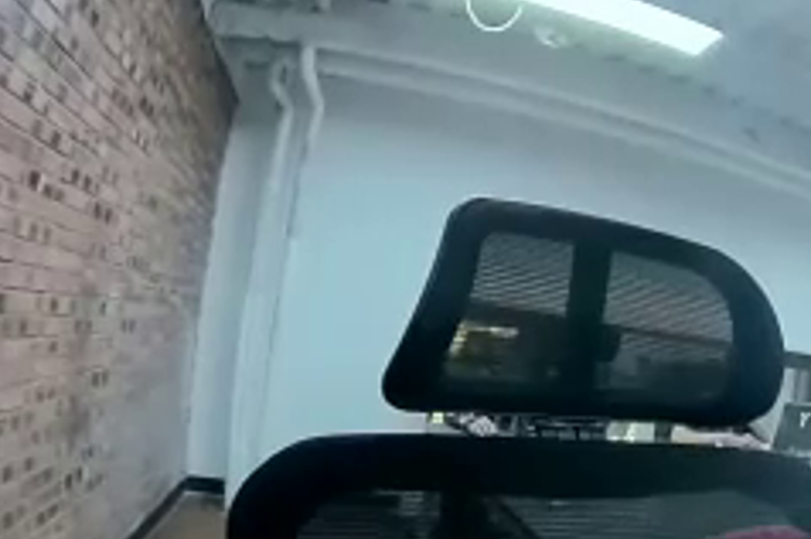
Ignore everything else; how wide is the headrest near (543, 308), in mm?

170 millimetres

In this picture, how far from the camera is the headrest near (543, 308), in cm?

39.8 centimetres

